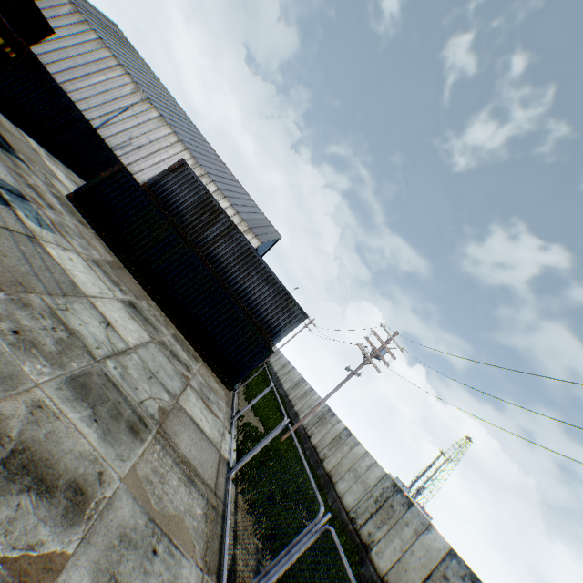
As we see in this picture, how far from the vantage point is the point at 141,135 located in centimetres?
4028

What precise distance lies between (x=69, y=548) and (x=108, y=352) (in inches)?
178

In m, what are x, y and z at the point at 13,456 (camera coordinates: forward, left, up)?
(3.42, 3.27, -1.94)

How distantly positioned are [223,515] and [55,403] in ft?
14.1

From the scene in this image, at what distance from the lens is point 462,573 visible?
9969 mm

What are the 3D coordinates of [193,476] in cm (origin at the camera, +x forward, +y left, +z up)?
(645, 217, -410)

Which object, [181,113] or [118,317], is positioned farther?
[181,113]

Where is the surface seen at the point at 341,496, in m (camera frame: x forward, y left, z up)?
(16.38, -2.79, -11.49)

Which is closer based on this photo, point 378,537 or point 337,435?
point 378,537

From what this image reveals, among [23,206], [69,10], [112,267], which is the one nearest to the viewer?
[23,206]

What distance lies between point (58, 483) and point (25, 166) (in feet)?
44.3

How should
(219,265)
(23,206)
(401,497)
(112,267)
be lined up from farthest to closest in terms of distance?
(219,265)
(401,497)
(112,267)
(23,206)

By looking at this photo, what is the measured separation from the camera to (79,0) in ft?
143

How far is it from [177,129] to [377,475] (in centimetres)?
4910

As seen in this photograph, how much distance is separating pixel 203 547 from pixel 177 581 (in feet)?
3.43

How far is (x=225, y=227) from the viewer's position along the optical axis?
1764 centimetres

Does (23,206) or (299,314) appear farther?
(299,314)

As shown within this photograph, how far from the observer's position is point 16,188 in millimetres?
9320

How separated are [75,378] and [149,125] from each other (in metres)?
46.3

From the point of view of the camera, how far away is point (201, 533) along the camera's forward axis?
17.6ft

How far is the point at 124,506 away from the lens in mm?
4297

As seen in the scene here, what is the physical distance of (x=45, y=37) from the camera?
2966 cm

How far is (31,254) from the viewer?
7137 mm
